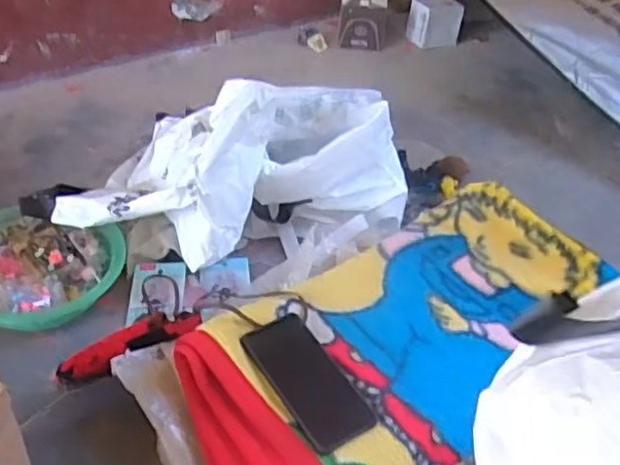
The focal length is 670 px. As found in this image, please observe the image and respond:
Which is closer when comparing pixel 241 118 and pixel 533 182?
pixel 241 118

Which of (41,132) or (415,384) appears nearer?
(415,384)

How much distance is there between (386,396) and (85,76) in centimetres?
107.4

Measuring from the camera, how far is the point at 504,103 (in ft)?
5.03

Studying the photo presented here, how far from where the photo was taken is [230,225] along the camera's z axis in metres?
0.93

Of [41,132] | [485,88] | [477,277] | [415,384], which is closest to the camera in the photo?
[415,384]

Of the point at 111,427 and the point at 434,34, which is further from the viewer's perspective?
the point at 434,34

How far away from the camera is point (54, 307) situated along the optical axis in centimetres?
83.9

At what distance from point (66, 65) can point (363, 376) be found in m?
1.04

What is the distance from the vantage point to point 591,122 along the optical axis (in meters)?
1.49

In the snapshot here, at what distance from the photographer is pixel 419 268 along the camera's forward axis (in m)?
0.90

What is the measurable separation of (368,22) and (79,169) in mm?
857

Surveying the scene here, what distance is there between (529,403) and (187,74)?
128.8 centimetres

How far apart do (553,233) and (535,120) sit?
68.0 cm

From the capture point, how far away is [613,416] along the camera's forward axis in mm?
318

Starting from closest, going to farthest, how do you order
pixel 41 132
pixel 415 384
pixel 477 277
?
1. pixel 415 384
2. pixel 477 277
3. pixel 41 132

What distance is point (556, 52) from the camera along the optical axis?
140.3cm

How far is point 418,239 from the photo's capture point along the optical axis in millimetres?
910

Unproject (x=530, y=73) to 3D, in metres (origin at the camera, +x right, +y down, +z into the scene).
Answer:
(0.519, -0.376, 1.626)

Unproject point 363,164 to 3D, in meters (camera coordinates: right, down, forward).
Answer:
(0.082, -0.105, 1.047)

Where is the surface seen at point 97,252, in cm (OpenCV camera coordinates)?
(-30.0, 2.8, 92.0)

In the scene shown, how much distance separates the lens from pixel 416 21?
1.72 m

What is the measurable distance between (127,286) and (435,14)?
1107 mm
